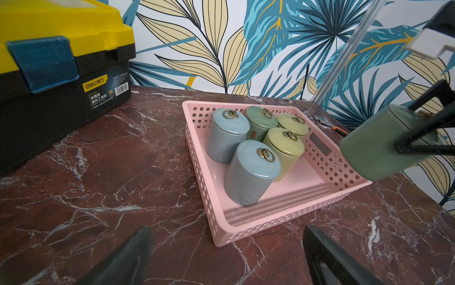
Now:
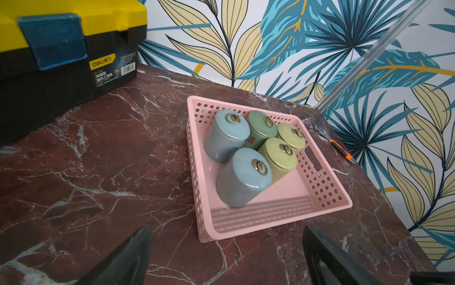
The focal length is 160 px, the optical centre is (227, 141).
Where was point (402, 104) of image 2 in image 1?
[398, 77]
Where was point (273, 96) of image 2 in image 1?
[268, 96]
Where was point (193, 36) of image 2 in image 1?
[181, 51]
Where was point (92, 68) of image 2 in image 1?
[85, 90]
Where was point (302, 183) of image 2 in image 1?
[314, 172]
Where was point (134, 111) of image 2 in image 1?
[132, 127]
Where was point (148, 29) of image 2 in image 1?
[137, 51]
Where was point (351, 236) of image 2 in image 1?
[379, 218]
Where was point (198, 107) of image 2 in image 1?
[195, 111]
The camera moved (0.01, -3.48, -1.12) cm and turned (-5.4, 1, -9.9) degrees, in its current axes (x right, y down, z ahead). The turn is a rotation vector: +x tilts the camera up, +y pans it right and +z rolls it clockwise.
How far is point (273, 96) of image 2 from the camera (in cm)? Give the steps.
Same point in image 1: (268, 96)
Lens distortion: small
Corrected for the turn = (268, 96) rotated by (5.4, -1, 9.9) degrees = (275, 87)
Parallax in y = 87 - 96 = -9 px, too small to triangulate
Estimated depth ≈ 73.9 cm
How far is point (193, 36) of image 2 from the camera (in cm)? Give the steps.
Same point in image 1: (181, 51)
Lens distortion: small, but non-square pixels can throw off triangulation
Estimated depth ≈ 47.4 cm
